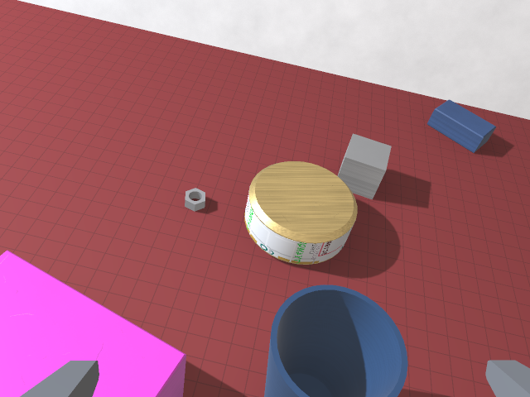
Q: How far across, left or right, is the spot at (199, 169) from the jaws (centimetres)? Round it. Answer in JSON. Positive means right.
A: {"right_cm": -6}
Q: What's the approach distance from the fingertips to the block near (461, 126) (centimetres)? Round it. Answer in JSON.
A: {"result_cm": 38}
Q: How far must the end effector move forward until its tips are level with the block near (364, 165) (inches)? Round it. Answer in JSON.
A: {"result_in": 11}
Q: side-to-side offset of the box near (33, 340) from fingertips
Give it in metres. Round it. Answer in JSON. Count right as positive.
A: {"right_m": -0.12}
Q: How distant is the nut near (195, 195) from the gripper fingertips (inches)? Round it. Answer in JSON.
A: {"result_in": 11}
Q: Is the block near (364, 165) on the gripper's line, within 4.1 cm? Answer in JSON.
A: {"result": false}
